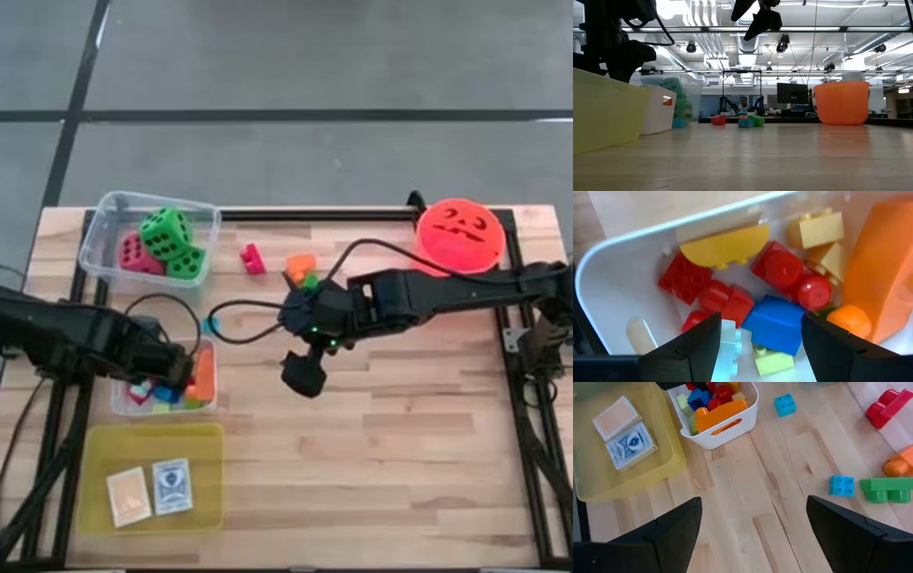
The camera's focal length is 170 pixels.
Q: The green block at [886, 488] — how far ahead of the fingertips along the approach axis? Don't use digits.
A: Fourteen centimetres
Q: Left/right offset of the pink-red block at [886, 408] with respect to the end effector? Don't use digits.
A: Twenty-three centimetres to the right
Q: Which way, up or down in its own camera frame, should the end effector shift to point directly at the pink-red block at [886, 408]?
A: Up
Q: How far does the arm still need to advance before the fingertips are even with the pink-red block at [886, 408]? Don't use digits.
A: Twenty-one centimetres
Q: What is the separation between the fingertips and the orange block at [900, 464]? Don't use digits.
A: Twenty-nine centimetres
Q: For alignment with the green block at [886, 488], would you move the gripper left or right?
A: Right
